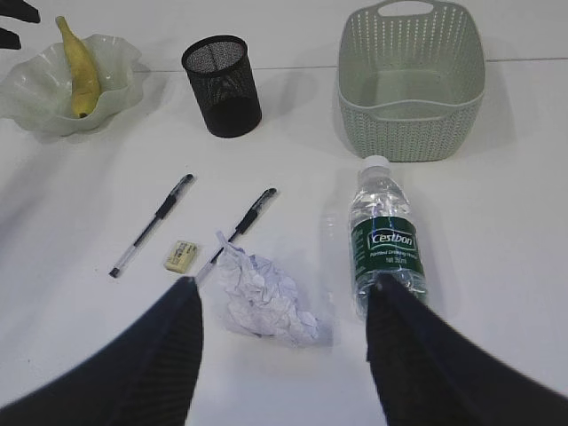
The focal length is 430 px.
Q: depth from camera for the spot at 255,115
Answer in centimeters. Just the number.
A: 58.7
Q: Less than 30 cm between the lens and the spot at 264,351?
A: nope
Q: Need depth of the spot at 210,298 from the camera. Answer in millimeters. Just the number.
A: 437
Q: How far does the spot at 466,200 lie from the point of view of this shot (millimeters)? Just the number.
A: 466
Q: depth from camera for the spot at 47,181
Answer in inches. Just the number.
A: 23.3
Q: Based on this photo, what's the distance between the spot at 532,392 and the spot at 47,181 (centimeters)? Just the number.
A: 63.8
